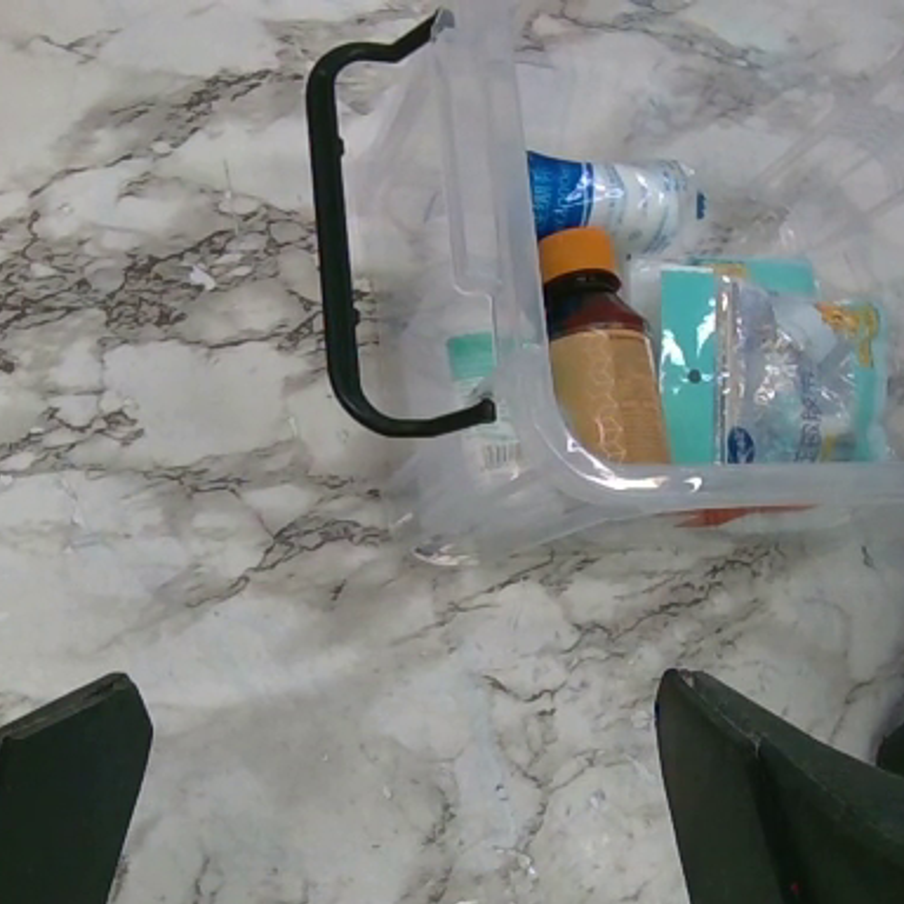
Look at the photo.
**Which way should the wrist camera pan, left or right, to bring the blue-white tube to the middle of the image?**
right

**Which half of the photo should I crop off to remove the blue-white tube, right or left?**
right

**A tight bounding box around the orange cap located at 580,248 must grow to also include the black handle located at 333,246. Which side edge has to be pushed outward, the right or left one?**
left

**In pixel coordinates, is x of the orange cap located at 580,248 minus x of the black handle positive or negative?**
positive

